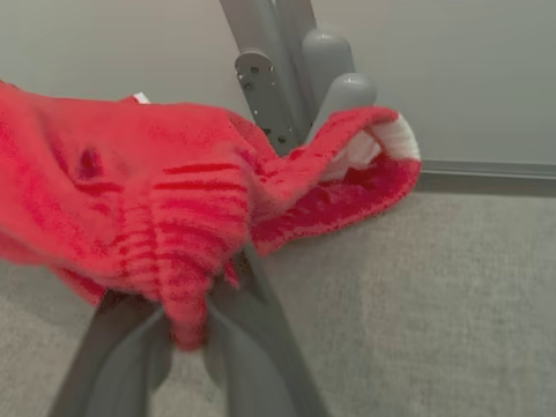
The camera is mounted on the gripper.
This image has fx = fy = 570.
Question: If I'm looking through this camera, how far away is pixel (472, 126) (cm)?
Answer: 45.4 cm.

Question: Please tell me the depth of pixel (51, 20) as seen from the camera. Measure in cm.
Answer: Approximately 44.8 cm.

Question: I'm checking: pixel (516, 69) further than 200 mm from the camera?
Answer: Yep.

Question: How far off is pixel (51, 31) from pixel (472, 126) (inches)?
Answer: Roughly 13.7 in.

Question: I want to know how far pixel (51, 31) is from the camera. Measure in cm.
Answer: Roughly 45.7 cm from the viewpoint.

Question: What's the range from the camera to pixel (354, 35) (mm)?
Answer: It's 414 mm away.

